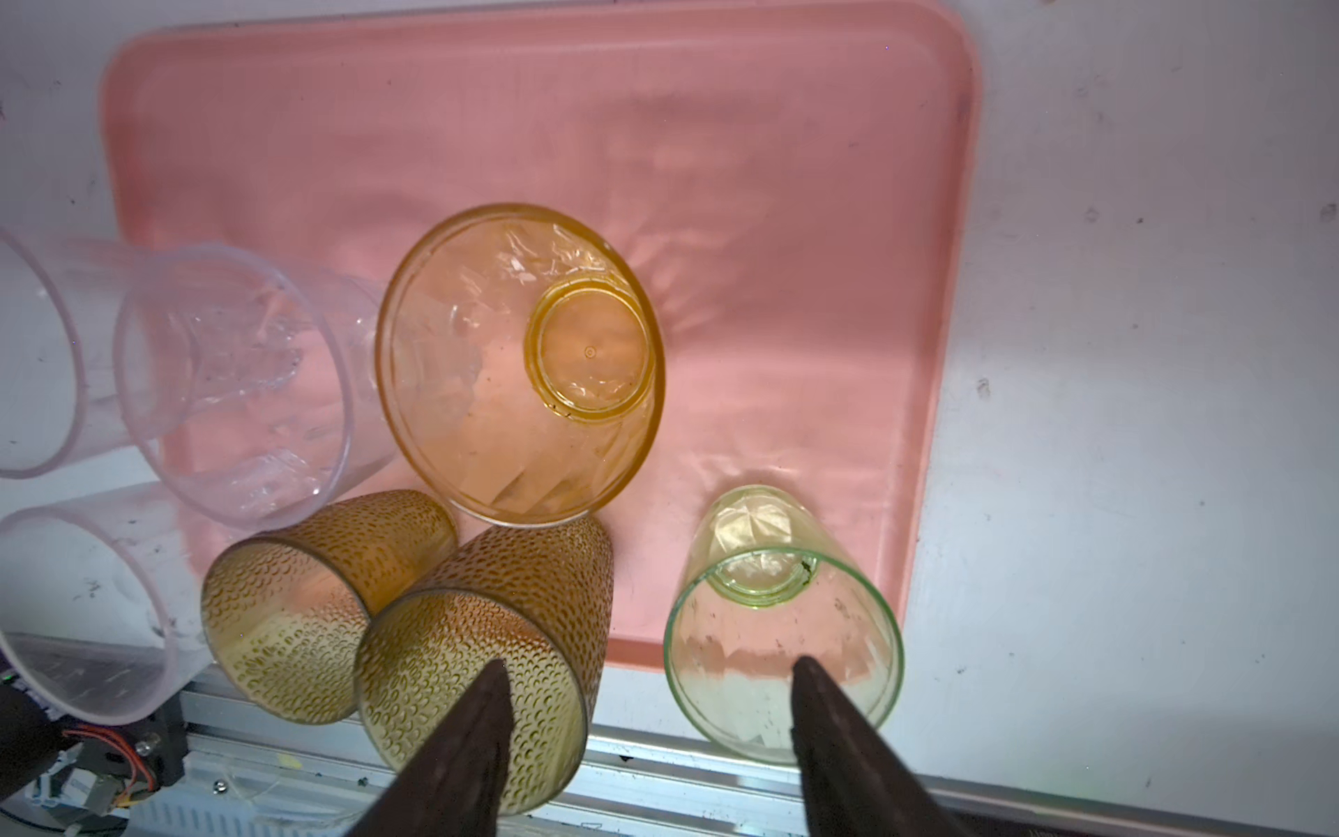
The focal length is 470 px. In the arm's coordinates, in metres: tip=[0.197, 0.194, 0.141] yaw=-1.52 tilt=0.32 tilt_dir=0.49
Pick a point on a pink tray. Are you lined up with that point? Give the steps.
Pink tray: pixel (755, 137)
Going straight down, the gripper lands at: (689, 480)
Error right in the picture ≈ 0.025 m
Error up in the picture ≈ 0.139 m
Picture right, in the arm's axes = (cos(yaw), sin(yaw)) = (cos(-1.52), sin(-1.52)) = (0.051, -0.999)
Picture up, in the arm's axes = (-sin(yaw), cos(yaw)) = (0.999, 0.051)
Move = error right × picture right + error up × picture up = 0.025 × (0.051, -0.999) + 0.139 × (0.999, 0.051) = (0.140, -0.018) m
Goal = tip + move = (0.197, 0.194) + (0.140, -0.018) = (0.337, 0.176) m
Distance to move = √(0.140² + (-0.018)²) = 0.141 m
Lined up (within 0.02 m)? 0.141 ≥ 0.02, so no
